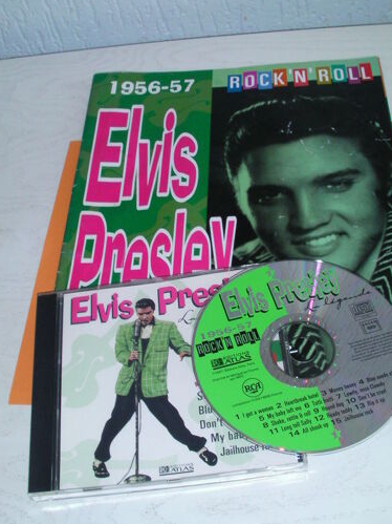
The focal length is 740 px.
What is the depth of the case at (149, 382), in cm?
41.3
